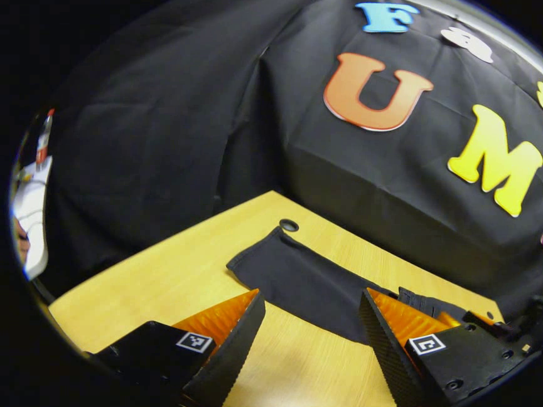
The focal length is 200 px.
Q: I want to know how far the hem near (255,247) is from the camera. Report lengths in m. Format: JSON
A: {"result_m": 0.388}
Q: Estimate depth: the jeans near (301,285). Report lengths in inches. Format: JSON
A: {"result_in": 12.8}
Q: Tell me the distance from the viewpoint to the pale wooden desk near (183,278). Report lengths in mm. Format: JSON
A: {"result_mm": 278}
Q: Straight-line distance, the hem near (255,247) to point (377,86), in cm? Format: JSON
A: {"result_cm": 57.9}
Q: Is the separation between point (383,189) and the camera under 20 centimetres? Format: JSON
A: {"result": false}
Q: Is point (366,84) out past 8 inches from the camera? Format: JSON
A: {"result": true}
